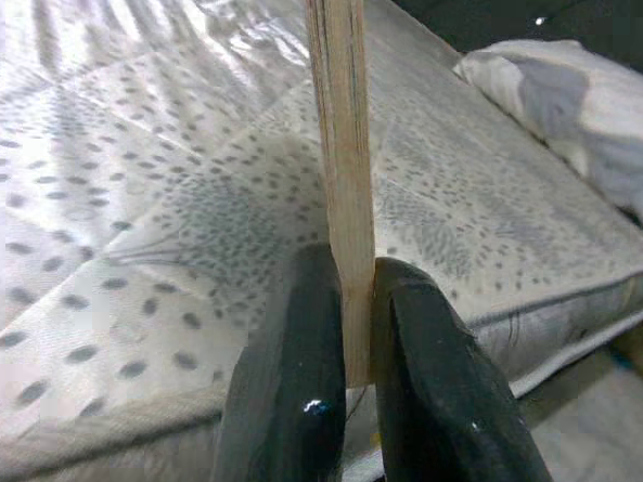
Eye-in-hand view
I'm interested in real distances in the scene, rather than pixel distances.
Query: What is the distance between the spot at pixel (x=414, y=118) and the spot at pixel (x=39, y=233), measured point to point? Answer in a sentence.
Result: The real-world distance between the spot at pixel (x=414, y=118) and the spot at pixel (x=39, y=233) is approximately 442 mm.
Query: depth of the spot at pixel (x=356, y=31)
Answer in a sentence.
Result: The spot at pixel (x=356, y=31) is at a depth of 83 mm.
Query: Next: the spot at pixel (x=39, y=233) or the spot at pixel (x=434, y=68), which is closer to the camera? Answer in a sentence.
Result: In this photo, of the spot at pixel (x=39, y=233) and the spot at pixel (x=434, y=68), the one closer to the camera is the spot at pixel (x=39, y=233).
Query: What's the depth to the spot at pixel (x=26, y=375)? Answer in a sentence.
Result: Measured from the camera, the spot at pixel (x=26, y=375) is 125 mm away.
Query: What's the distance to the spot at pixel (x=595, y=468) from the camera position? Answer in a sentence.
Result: The z-distance from the camera to the spot at pixel (x=595, y=468) is 845 mm.
